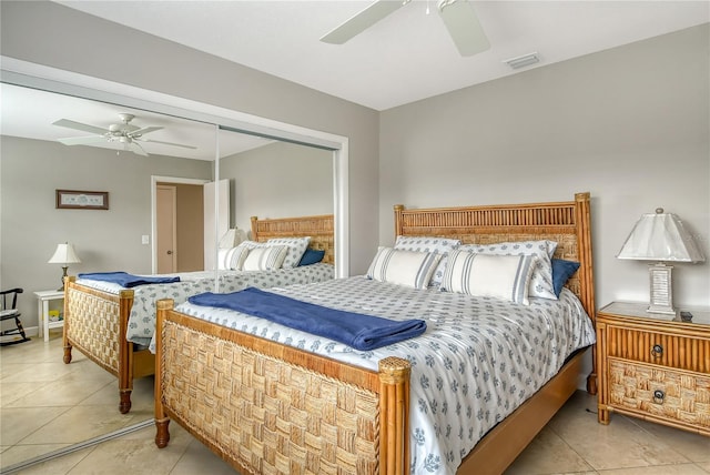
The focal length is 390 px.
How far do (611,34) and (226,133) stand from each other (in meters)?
2.71

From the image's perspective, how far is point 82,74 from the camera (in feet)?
7.01

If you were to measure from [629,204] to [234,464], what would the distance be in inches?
113

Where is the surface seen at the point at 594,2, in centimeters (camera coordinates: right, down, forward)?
(135, -133, 218)

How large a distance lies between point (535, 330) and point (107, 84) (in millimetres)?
2757

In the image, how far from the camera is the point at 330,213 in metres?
3.66

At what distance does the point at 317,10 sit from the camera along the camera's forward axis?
2215mm

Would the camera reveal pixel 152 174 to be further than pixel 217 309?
Yes

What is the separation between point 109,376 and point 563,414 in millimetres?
3221

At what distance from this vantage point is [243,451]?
5.38 feet

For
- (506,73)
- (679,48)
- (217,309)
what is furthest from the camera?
(506,73)

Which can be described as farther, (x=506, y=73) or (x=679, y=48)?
(x=506, y=73)

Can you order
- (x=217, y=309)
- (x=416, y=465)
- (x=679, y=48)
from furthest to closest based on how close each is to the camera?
(x=679, y=48), (x=217, y=309), (x=416, y=465)

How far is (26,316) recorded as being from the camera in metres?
2.22

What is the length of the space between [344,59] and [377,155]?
140 cm

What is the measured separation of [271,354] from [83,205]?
5.59 ft

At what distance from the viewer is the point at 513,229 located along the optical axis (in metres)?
3.10

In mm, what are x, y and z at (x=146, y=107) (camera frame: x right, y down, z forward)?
(-1303, -816, 2414)

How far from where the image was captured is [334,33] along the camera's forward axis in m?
1.95

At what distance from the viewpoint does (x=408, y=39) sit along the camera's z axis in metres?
2.54

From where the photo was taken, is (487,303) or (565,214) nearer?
(487,303)

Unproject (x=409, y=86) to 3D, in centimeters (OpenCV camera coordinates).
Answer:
(48, -133, 338)

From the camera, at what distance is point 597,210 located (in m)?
2.78
